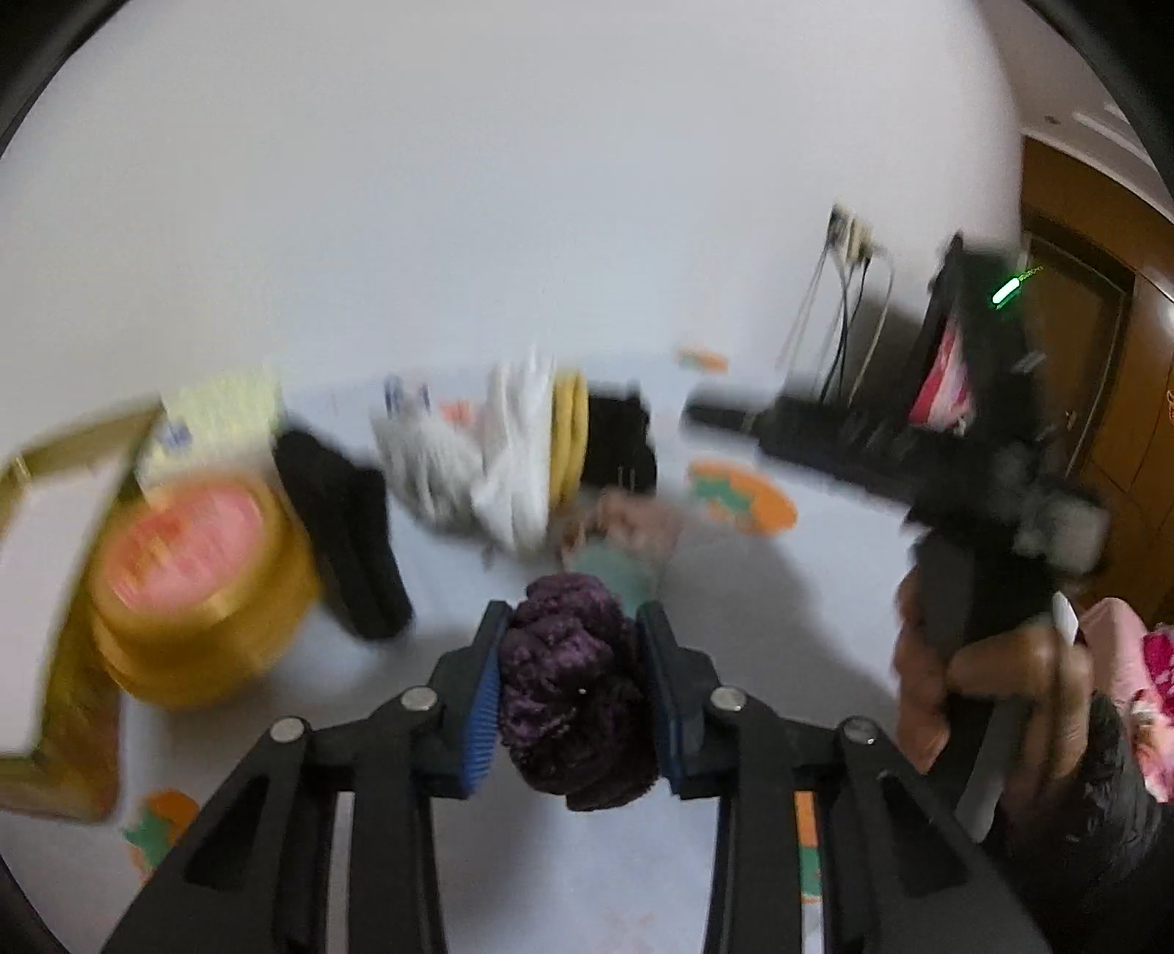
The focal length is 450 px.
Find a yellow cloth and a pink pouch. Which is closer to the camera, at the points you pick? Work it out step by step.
Yellow cloth: pixel (569, 434), depth ~ 23.6 cm
Pink pouch: pixel (635, 518), depth ~ 19.9 cm
Depths: 19.9 < 23.6
Closer: pink pouch
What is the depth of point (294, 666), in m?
0.141
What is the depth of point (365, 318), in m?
0.348
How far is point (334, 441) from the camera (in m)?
0.272
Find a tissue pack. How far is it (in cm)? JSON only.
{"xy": [213, 412], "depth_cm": 18.7}
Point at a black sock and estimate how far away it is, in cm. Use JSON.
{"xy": [345, 529], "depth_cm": 13.6}
